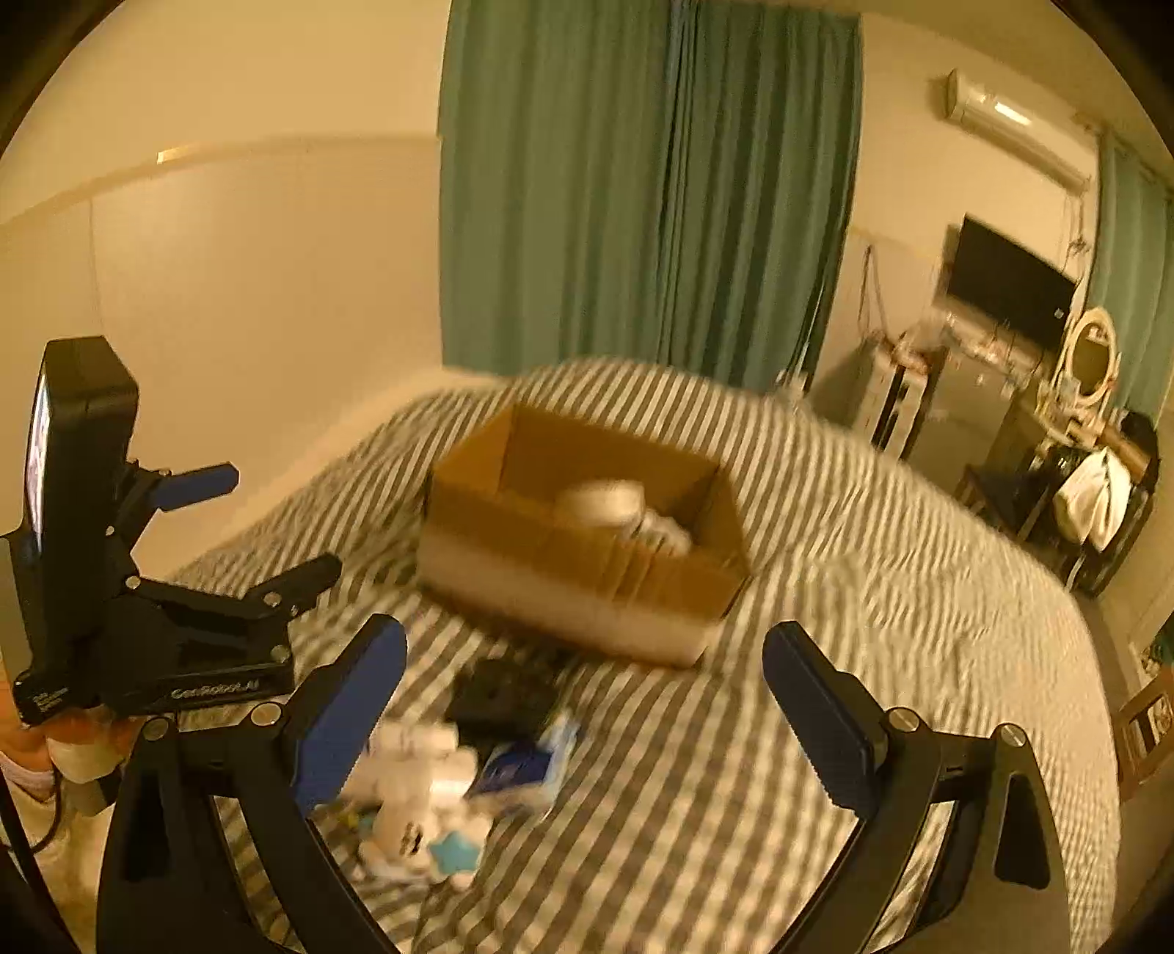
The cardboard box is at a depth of 28.4 centimeters.
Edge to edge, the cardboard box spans 21.0 centimeters.
